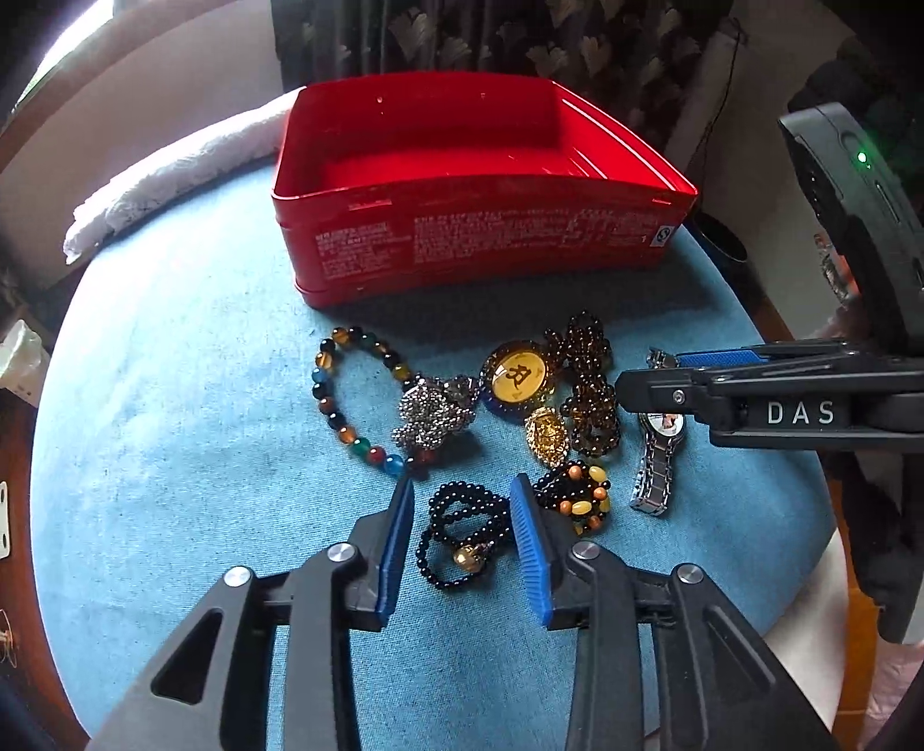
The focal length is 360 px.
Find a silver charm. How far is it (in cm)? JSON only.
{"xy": [434, 410], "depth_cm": 13.9}
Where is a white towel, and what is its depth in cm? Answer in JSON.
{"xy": [209, 152], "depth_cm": 20.9}
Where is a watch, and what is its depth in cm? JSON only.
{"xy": [665, 431], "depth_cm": 15.3}
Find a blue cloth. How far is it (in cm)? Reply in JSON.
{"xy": [187, 454], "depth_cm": 13.1}
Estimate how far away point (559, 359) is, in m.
0.16
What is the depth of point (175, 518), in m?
0.12
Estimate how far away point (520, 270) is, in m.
0.19
